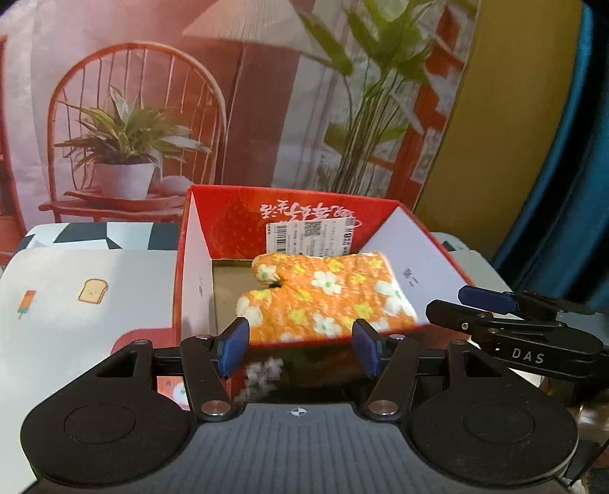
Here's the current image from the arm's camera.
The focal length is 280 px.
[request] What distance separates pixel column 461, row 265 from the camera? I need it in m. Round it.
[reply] about 0.57 m
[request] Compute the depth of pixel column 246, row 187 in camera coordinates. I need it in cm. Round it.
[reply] about 35 cm
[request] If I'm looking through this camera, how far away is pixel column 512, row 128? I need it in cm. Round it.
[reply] about 52 cm
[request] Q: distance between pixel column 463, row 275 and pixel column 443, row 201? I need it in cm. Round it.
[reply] about 49 cm
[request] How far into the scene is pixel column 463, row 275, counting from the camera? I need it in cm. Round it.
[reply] about 30 cm
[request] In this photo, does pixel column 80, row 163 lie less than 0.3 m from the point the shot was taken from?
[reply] no
